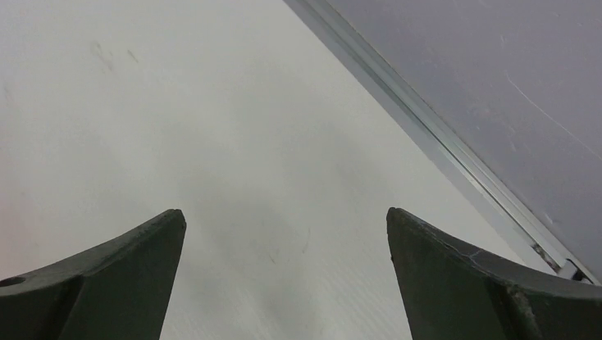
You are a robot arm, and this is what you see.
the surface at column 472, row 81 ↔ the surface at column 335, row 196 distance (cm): 17.8
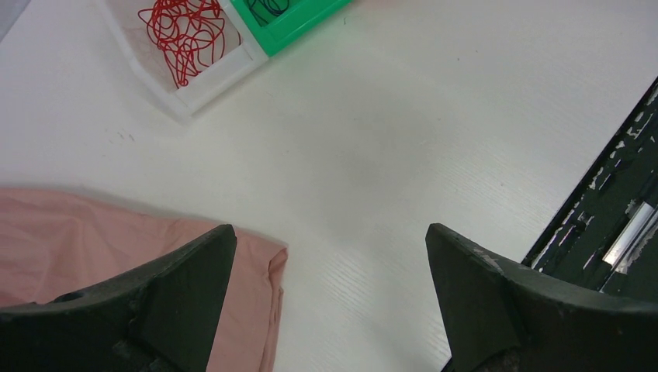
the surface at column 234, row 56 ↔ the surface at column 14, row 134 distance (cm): 33.4
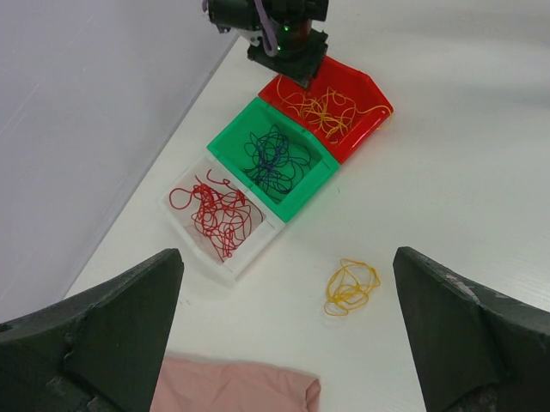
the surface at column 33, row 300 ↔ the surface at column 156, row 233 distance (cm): 25.3
